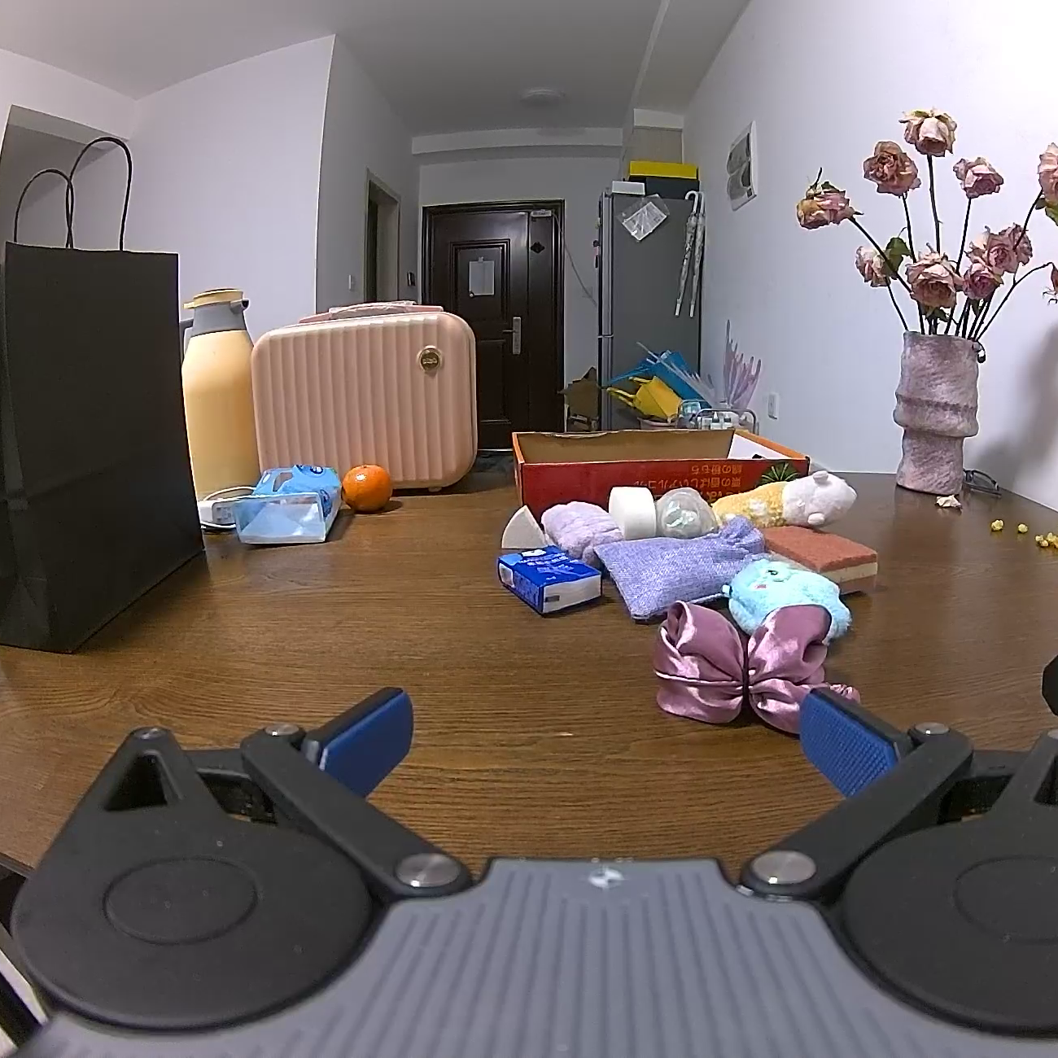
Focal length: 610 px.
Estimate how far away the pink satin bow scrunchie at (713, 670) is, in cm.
33.8
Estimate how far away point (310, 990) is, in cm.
3.8
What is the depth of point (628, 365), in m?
3.266
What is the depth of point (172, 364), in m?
0.487
